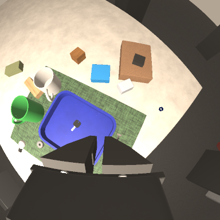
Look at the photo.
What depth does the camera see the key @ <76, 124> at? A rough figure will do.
From the viewpoint of this photo, the key @ <76, 124> is 42cm away.
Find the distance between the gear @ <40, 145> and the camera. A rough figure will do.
The gear @ <40, 145> lies at roughly 39cm from the camera.
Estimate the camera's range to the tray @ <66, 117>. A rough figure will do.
The tray @ <66, 117> is at a depth of 42cm.
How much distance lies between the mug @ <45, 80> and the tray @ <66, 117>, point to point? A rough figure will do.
The Euclidean distance from the mug @ <45, 80> to the tray @ <66, 117> measures 17cm.
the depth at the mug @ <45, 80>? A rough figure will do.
The range from the camera to the mug @ <45, 80> is 42cm.
